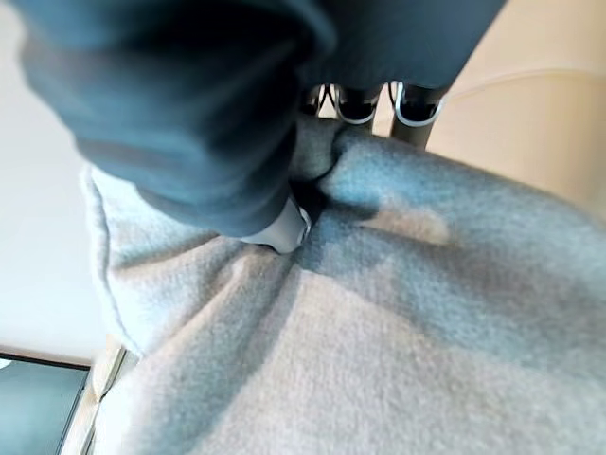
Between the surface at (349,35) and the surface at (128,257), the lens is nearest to the surface at (349,35).
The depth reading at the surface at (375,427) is 78 mm.
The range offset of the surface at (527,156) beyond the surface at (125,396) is 316 mm.
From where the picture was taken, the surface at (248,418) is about 83 mm away.
